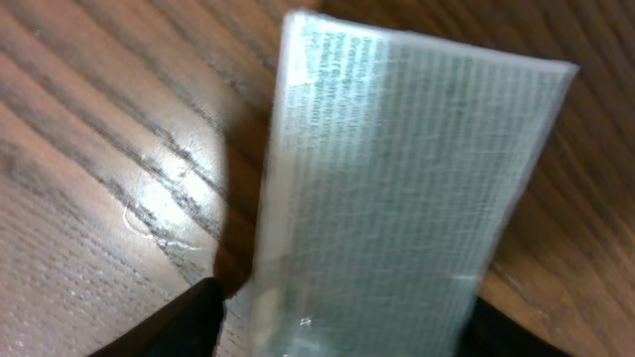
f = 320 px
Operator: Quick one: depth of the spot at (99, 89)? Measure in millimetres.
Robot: 83
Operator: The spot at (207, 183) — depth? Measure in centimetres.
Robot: 9.0
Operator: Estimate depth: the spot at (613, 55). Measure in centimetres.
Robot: 8.0
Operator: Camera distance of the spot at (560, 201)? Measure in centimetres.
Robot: 9.3
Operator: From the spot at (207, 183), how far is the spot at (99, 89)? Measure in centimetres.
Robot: 3.6
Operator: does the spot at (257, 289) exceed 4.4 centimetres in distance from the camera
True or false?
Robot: true
